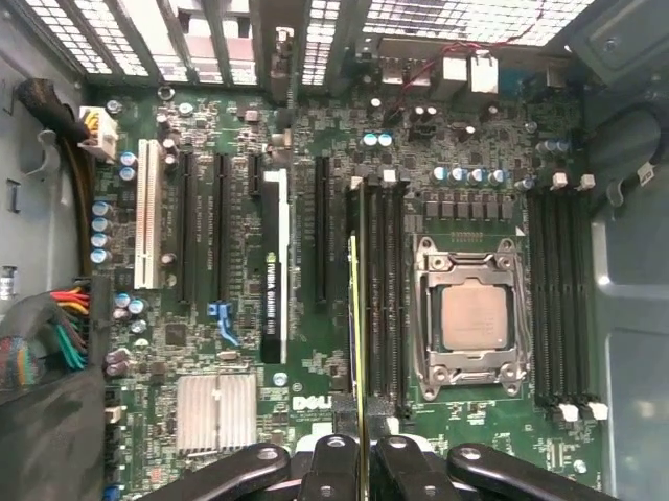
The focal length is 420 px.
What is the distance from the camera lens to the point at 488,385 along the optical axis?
0.266 meters

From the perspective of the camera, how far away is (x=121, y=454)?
0.235 meters

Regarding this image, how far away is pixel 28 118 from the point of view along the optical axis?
0.633ft

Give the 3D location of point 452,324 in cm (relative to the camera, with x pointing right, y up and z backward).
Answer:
(7.5, -4.2, -25.9)

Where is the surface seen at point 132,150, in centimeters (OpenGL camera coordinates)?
(-12.1, 6.4, -24.7)

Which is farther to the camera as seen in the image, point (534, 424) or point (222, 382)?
point (534, 424)

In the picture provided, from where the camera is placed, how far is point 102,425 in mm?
209

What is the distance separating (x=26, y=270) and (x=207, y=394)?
0.111 meters

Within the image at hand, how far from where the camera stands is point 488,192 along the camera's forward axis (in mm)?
275

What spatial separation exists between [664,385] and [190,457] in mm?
274

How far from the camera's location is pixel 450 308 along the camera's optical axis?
10.22 inches

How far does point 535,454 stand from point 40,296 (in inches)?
11.74

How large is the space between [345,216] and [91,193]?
0.150 meters

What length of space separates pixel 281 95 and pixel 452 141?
0.115 metres

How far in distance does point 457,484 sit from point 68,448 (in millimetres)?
168

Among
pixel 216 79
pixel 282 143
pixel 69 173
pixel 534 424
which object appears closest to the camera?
pixel 282 143

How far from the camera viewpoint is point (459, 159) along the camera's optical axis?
275mm

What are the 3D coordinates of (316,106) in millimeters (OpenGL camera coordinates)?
(-11, 96, -265)

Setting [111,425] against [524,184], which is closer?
[111,425]

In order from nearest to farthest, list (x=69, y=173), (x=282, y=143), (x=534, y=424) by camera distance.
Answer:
(x=282, y=143)
(x=69, y=173)
(x=534, y=424)

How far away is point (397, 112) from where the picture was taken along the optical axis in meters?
0.257

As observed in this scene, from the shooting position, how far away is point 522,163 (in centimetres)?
28.0
